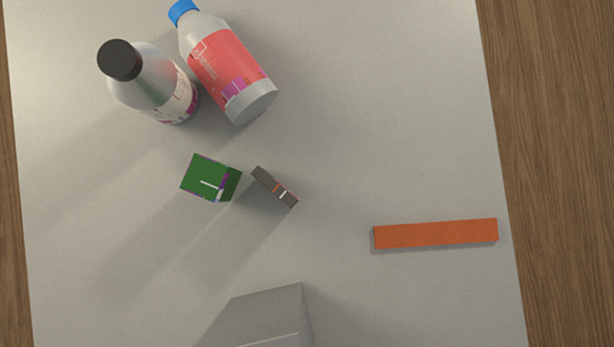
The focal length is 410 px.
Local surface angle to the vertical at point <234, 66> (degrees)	76 deg
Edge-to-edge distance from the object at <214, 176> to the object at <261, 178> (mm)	18 millimeters
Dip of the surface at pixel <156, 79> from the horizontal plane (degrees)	61 deg
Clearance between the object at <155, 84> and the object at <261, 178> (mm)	96 millimeters
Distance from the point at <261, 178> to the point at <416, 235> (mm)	180 millimeters
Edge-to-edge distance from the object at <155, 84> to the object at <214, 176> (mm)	51 millimeters
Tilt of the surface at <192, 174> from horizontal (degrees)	0 deg
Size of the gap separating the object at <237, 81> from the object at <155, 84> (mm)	7 millimeters
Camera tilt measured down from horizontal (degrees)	87 deg
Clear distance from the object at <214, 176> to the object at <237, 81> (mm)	41 millimeters
